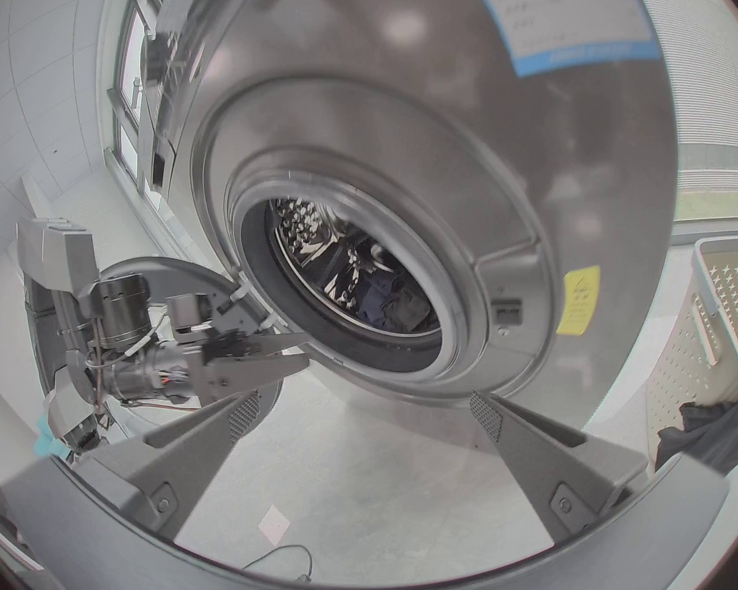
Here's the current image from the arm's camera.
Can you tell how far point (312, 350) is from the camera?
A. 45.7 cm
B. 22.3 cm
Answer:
A.
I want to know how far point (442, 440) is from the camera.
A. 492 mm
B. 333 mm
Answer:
A.
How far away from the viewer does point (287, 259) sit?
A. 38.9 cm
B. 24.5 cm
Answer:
A.
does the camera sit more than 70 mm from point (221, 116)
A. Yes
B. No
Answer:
A.
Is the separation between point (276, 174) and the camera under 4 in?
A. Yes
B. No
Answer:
B.
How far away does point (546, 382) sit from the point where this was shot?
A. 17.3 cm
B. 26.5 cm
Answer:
A.
